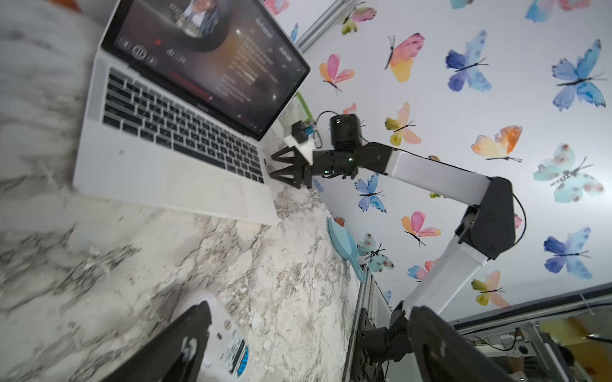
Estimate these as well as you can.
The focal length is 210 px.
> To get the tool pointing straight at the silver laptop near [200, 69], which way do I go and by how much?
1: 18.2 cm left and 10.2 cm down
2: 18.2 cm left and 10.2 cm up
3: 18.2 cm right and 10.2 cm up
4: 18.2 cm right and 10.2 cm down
2
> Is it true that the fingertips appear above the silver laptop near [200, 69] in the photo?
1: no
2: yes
1
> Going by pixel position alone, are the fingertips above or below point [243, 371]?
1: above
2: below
1
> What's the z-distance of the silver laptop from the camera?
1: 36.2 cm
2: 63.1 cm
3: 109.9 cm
1
